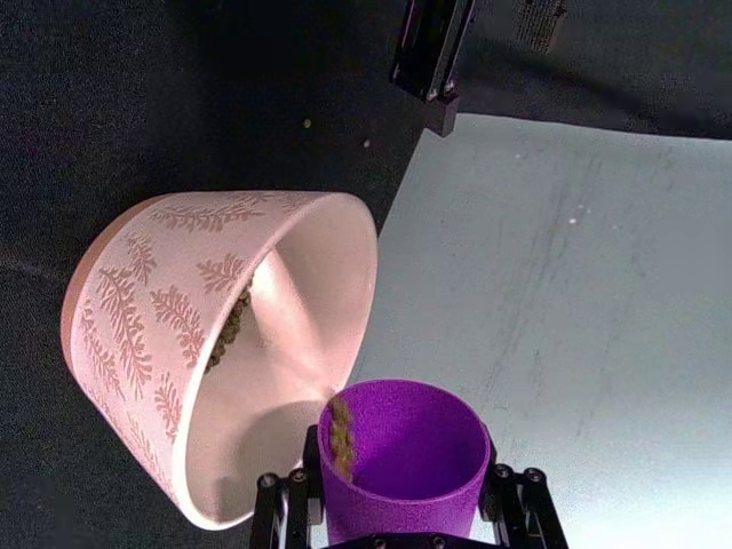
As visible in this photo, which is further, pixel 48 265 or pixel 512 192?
pixel 512 192

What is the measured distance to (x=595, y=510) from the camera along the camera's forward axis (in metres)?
0.60

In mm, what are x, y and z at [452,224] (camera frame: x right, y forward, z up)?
(146, 759, 85)

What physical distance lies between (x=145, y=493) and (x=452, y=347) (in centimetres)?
52.2

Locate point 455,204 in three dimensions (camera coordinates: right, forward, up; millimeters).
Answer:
(154, 768, 121)

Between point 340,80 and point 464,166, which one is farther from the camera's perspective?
point 464,166

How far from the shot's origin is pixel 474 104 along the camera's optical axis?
702mm

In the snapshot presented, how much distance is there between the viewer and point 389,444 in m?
0.16

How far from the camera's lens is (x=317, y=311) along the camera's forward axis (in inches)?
9.53

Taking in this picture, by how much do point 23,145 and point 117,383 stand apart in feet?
0.26

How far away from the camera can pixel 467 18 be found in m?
0.15

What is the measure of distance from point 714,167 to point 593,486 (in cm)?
51.2

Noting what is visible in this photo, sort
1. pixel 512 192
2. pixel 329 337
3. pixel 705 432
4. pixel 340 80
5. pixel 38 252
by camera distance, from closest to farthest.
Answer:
pixel 38 252
pixel 329 337
pixel 340 80
pixel 705 432
pixel 512 192

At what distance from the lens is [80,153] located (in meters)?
0.15

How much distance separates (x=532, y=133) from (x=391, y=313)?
1.290ft

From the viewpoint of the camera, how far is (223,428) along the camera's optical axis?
0.690 feet

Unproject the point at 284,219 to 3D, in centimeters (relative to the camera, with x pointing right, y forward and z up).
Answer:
(-2.5, 13.8, 1.7)

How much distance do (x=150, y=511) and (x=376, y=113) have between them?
0.32 meters

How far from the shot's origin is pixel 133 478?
0.24 metres

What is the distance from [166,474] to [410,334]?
61.3 cm

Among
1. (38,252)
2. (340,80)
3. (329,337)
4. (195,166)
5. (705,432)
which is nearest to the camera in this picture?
(38,252)

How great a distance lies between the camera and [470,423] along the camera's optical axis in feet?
0.48
